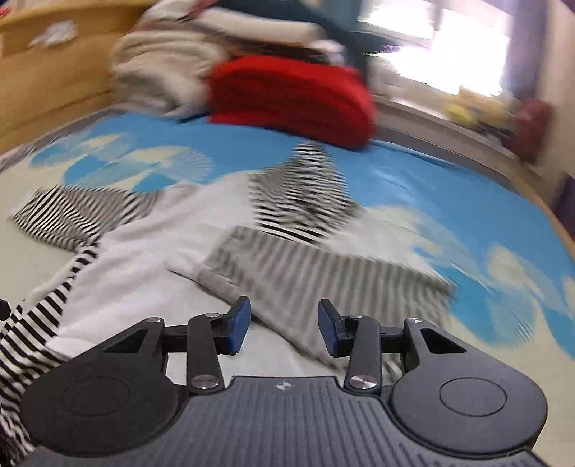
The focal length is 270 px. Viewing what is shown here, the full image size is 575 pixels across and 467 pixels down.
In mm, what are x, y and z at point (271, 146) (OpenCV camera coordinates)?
(-46, -285, 761)

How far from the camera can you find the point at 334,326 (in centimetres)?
9.7

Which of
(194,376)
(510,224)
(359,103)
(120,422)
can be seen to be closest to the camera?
(120,422)

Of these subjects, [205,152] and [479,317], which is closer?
[479,317]

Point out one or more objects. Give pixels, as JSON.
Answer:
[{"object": "wooden headboard", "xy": [47, 79]}]

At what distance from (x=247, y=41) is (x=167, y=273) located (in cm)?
92.8

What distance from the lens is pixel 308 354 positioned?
0.248 m

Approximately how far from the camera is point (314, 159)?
59.2 cm

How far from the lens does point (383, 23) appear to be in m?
1.299

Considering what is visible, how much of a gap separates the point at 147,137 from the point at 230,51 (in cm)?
45.6

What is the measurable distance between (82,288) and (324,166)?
1.686ft

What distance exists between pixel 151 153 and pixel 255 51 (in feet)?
1.792

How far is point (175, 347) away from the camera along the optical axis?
0.081 metres

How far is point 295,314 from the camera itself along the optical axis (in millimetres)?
278

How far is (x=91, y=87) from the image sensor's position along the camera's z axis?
0.813 m

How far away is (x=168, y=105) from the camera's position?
0.860 metres

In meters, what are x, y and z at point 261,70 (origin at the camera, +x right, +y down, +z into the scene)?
(-0.080, -0.545, 0.720)

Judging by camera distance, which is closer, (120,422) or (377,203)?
(120,422)
